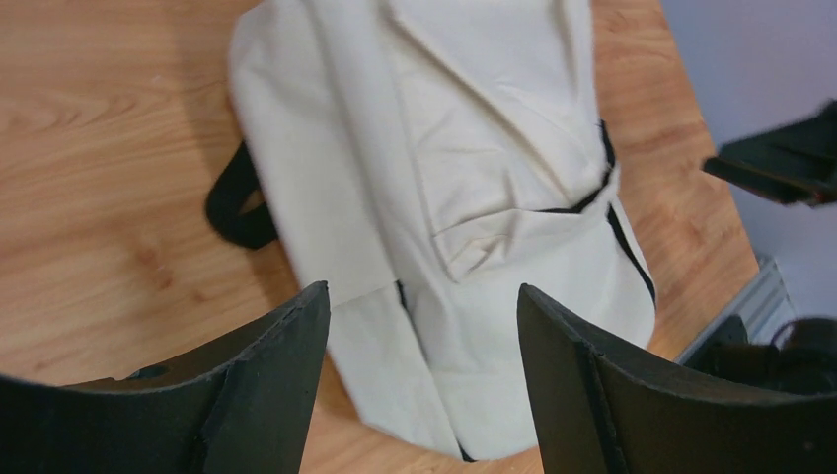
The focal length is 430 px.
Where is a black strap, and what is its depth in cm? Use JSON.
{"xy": [245, 229], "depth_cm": 27.1}
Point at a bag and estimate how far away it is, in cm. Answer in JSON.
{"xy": [417, 109], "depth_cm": 24.2}
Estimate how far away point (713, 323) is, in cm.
56.7
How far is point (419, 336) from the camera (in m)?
0.284
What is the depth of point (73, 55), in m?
0.244
